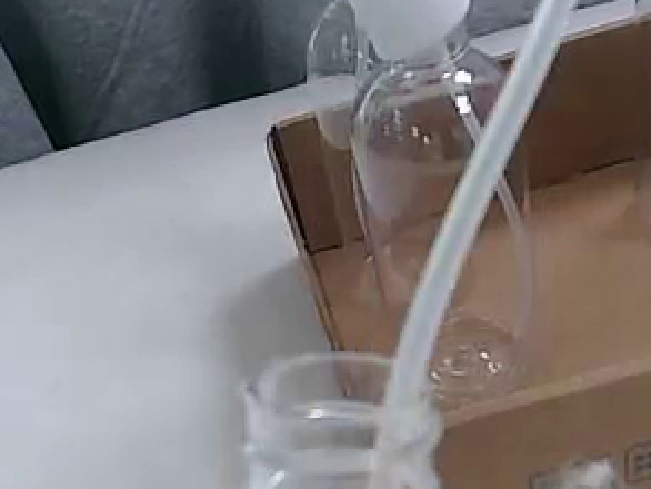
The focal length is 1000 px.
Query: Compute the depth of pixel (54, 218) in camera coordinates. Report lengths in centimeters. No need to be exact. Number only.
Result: 42
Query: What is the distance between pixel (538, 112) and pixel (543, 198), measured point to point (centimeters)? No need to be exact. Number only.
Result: 3
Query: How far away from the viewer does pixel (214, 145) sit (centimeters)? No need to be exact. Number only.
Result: 44
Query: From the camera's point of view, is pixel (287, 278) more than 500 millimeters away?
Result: No.
